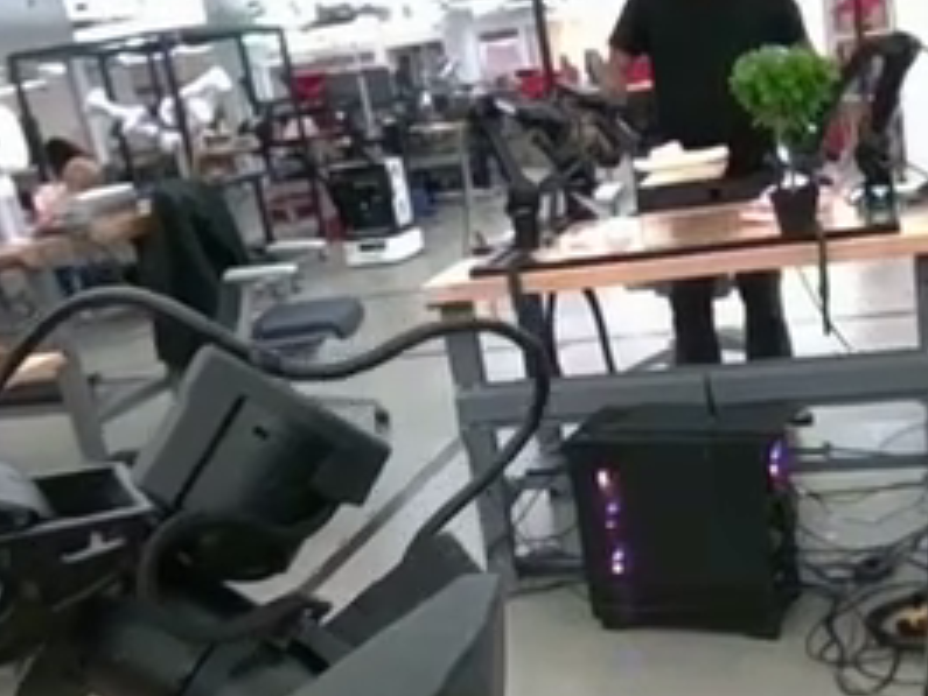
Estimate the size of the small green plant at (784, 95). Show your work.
Actual size ≈ 20.0 cm
Edge pixels: (757, 123), (824, 56)
Apparent size = √((824 − 757)² + (123 − 56)²) = 95 px
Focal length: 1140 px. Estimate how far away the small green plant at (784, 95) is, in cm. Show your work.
Distance from the camera = focal length × actual size / apparent size = 1140 × 20.0 / 95 = 240.0 cm
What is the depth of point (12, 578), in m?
0.353
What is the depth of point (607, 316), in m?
3.502
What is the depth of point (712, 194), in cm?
289.4
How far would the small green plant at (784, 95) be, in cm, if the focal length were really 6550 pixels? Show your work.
Distance from the camera = focal length × actual size / apparent size = 6550 × 20.0 / 95 = 1378.9 cm
